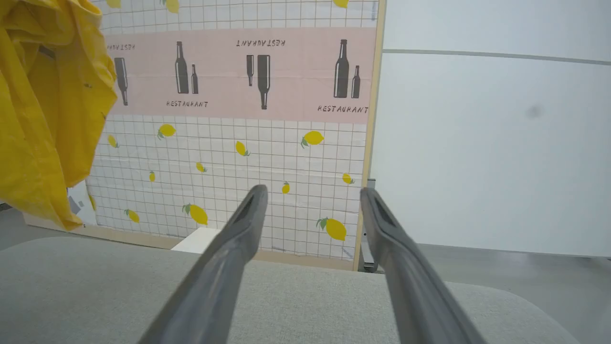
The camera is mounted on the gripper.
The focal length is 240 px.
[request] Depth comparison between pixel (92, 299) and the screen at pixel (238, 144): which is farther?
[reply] screen at pixel (238, 144)
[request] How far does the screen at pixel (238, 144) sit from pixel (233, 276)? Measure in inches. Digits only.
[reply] 33.9
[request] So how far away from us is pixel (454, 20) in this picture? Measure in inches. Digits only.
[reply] 33.1
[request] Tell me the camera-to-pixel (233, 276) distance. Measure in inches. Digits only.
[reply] 2.9
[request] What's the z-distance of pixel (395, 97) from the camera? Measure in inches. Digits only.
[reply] 36.8
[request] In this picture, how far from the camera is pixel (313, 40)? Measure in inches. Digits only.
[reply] 30.2
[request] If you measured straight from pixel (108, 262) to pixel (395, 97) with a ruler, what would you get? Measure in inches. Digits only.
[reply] 39.3
